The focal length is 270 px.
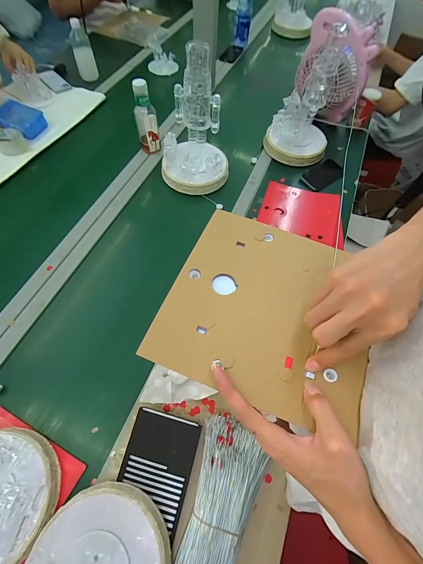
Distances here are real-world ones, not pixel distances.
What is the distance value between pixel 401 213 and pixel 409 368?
2.924 feet

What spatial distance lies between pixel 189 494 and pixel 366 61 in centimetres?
125.3

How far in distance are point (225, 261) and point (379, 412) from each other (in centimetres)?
21.2

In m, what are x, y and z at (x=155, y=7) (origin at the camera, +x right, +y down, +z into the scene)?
(-0.356, -1.762, 1.748)

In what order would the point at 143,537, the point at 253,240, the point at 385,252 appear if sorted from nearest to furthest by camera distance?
the point at 385,252 → the point at 253,240 → the point at 143,537

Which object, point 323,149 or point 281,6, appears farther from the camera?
point 281,6

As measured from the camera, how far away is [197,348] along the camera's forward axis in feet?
0.917

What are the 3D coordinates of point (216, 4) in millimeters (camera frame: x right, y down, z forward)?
(21, -1130, 1108)

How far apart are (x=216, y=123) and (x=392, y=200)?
94.0cm

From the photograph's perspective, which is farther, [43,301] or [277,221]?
[277,221]

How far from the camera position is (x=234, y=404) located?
245 millimetres

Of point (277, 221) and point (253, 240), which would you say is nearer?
point (253, 240)

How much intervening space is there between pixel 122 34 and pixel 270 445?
1.891 meters

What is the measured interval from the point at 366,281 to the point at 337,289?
23 millimetres

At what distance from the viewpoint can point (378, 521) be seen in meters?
0.210

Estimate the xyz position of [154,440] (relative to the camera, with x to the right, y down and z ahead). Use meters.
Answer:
(-0.107, 0.297, 0.509)

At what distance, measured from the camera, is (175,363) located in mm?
270

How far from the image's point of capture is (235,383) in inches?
10.34

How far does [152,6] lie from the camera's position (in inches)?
68.89

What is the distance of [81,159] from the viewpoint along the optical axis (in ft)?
3.683

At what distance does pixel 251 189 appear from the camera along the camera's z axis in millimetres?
876

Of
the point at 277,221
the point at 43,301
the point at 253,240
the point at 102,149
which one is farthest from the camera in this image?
the point at 102,149

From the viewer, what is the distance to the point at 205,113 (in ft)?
2.477
